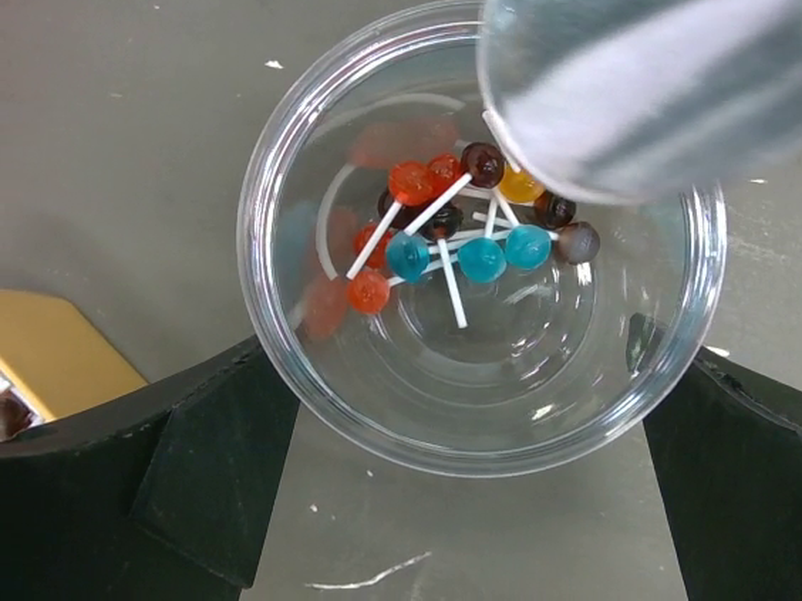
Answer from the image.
What's the distance between the gripper's fingertips and the shiny metal scoop @ <661, 54>?
A. 472 mm
B. 276 mm
C. 162 mm
D. 95 mm
Answer: D. 95 mm
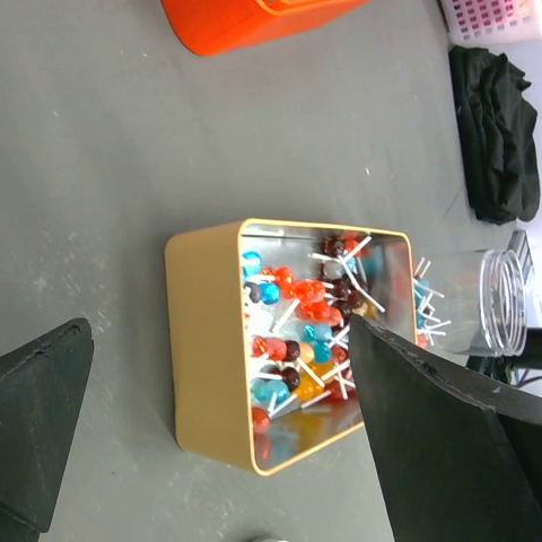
What's the distance between the gripper's fingertips and the jar @ <479, 282>?
A. 162 mm
B. 451 mm
C. 97 mm
D. 271 mm
Answer: D. 271 mm
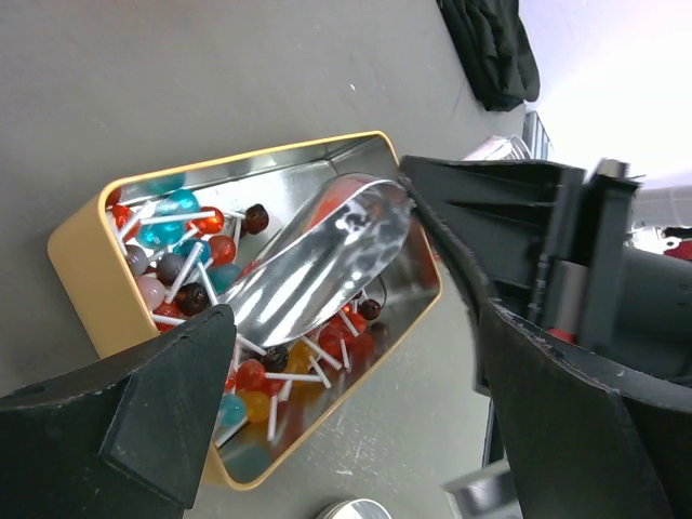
What's the distance between the gripper's fingertips and the shiny metal scoop @ <347, 233>?
A. 40 mm
B. 97 mm
C. 63 mm
D. 150 mm
Answer: C. 63 mm
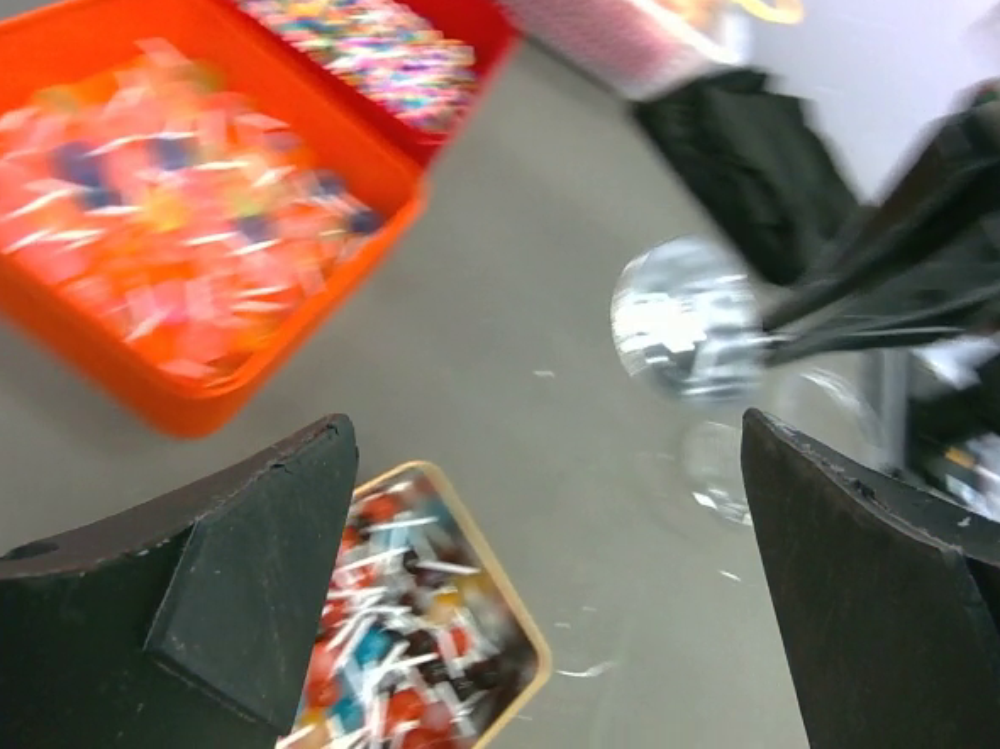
What's the distance between the gripper's fingertips and the orange bin @ <85, 36>?
A. 3230 mm
B. 732 mm
C. 1537 mm
D. 348 mm
Answer: D. 348 mm
